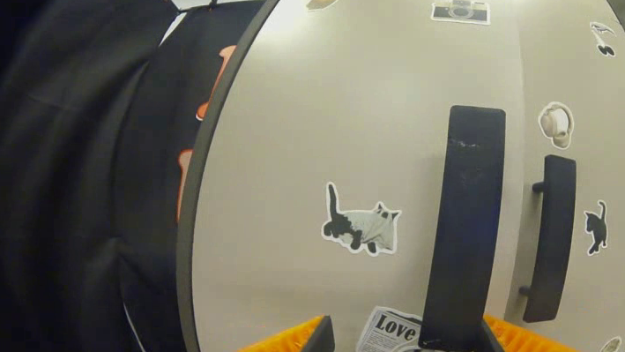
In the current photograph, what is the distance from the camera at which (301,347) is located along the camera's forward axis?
11.3cm

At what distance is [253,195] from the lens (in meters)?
0.228

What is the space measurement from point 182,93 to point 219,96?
0.732m

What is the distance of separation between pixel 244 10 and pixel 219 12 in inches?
4.68

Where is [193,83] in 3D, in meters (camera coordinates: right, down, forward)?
(-0.427, -0.341, 0.854)

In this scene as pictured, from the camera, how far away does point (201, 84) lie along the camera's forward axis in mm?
848

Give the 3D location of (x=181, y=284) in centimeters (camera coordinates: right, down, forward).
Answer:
(-13.4, 11.0, 23.0)

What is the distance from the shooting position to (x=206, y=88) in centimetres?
84.1

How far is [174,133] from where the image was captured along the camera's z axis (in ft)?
2.711

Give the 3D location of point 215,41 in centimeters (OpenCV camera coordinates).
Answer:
(-39.8, -53.9, 88.6)

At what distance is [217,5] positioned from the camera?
950 mm

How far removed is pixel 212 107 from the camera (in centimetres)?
25.7

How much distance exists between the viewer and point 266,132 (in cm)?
23.7

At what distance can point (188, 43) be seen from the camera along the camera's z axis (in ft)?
2.952
